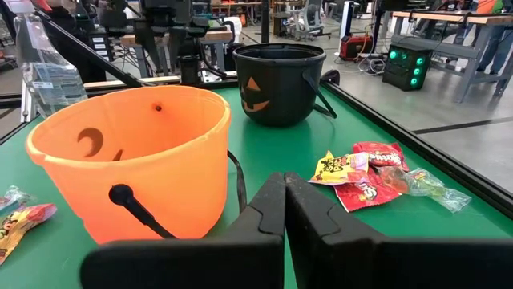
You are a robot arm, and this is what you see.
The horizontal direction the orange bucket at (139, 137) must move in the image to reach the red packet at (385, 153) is right.
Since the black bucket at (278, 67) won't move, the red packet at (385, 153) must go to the left in the image to meet it.
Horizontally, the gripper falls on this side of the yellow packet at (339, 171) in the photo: left
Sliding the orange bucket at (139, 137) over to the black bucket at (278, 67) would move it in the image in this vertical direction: up.
